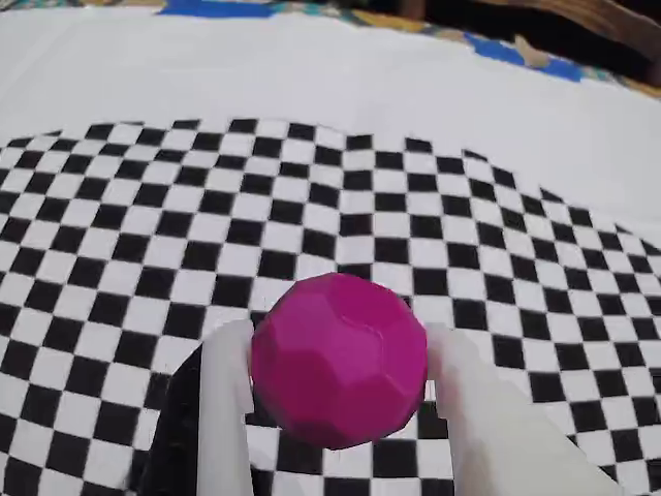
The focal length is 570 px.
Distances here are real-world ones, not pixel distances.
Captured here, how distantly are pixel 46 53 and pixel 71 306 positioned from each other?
30.1 centimetres

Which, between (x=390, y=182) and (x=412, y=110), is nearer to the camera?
(x=390, y=182)

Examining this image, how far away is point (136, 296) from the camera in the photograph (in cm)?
25.5

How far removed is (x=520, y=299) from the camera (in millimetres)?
302

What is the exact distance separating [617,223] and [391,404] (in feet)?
1.05

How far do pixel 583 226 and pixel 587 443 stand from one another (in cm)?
16.9

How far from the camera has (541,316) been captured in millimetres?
297

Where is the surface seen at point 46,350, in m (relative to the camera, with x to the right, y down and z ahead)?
(-0.152, 0.050, 0.220)

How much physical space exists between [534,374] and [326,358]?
0.19 m

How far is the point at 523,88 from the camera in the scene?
49.4cm

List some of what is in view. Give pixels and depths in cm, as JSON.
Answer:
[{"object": "pink ball", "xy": [339, 355], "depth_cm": 10.8}]

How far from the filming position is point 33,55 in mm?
400

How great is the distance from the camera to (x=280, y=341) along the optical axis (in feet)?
0.37

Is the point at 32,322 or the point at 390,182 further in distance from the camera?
the point at 390,182

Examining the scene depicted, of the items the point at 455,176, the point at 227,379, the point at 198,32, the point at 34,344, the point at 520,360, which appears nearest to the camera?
the point at 227,379

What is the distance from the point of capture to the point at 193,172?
1.067ft

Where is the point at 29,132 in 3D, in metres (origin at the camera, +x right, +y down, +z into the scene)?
(-0.243, -0.079, 0.324)

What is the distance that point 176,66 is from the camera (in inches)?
16.26
